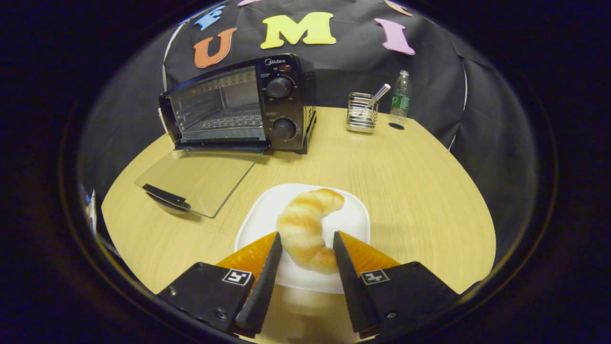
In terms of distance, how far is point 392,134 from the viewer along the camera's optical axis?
14.14 inches

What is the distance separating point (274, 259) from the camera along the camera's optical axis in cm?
10.1

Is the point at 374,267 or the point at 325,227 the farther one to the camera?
the point at 325,227

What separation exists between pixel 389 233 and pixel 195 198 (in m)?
0.274

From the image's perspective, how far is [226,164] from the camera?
0.259 meters

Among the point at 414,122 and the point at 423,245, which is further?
the point at 414,122

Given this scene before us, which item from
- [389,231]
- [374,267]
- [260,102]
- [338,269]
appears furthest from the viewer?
[260,102]

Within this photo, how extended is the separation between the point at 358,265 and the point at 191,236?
192 mm

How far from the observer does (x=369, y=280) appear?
59mm

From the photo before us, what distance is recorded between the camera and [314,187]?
20.2 centimetres

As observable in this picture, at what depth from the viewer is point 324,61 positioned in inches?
19.23

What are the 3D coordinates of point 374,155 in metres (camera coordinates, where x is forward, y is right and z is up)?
(0.277, 0.132, 0.045)

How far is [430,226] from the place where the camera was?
5.71 inches

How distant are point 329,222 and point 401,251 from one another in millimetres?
94

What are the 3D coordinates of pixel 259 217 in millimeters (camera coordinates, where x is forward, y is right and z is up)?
(165, -54, -54)

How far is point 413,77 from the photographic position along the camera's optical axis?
43.5 cm

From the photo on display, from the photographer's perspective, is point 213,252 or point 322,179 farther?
point 322,179

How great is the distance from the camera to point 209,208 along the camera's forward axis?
17.8 centimetres

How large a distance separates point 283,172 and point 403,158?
237mm

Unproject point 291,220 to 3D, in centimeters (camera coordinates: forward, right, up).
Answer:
(13.7, -1.4, -4.8)

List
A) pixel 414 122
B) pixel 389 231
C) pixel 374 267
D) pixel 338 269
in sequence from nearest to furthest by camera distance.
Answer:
pixel 374 267 < pixel 338 269 < pixel 389 231 < pixel 414 122

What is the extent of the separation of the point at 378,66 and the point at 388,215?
2.283ft

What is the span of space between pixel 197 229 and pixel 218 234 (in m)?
0.035
